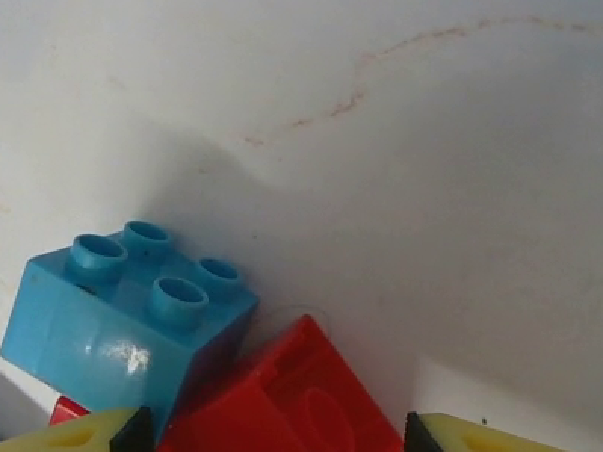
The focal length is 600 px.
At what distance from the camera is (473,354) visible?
10.8cm

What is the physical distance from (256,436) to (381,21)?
0.234 ft

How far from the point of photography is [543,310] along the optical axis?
103 millimetres

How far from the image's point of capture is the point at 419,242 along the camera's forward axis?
0.352 feet

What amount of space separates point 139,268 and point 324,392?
0.039 m

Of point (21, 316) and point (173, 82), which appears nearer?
point (21, 316)

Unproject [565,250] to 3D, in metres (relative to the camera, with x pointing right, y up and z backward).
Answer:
(0.044, -0.004, -0.101)

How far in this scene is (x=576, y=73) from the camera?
97 mm

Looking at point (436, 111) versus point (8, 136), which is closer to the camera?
point (436, 111)

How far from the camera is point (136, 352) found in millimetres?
91

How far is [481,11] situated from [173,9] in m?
0.057

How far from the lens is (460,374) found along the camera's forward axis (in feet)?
0.357

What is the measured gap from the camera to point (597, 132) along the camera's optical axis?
97 millimetres

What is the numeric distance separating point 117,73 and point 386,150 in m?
0.056

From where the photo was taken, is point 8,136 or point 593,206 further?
point 8,136

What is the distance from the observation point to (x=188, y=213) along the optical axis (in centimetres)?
11.9

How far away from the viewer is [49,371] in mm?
95

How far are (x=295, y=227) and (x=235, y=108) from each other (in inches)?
1.00

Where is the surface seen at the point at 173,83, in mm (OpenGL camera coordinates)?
(-25, 28, -116)

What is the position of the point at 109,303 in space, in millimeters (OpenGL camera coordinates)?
(-30, -12, -92)
